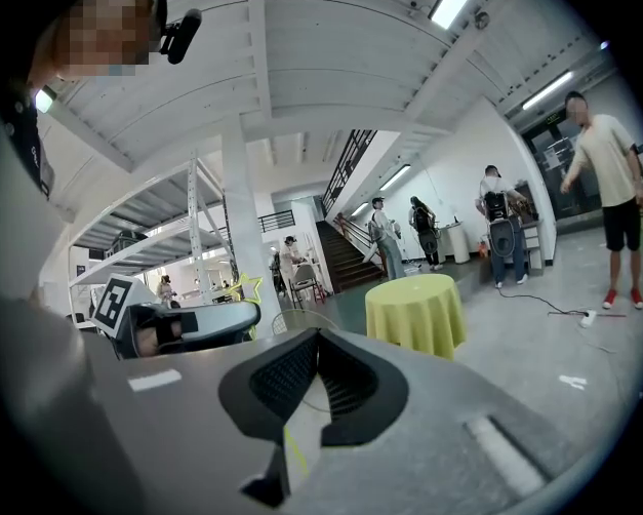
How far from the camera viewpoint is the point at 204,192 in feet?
3.40

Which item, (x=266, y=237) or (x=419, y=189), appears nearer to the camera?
(x=419, y=189)

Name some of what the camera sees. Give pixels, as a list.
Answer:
- star (244, 286)

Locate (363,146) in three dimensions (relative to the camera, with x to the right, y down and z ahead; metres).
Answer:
(0.973, -2.569, 3.038)

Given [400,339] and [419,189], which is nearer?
[400,339]

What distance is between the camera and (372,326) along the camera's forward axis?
2.991 ft

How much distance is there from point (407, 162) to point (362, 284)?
315.3 cm

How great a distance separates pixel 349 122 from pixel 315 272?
2.79 metres

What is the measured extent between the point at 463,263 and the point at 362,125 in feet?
9.29

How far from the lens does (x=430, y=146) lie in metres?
2.43

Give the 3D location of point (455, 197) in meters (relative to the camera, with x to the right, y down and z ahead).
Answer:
(2.662, -1.175, 2.369)

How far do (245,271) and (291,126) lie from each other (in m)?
1.62

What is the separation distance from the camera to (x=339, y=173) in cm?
474.4

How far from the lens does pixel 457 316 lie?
0.66 m

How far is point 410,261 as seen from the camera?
4262 millimetres

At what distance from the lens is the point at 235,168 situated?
1.16 m

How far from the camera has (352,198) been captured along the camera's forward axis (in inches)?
172.70

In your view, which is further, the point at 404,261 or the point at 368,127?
the point at 404,261
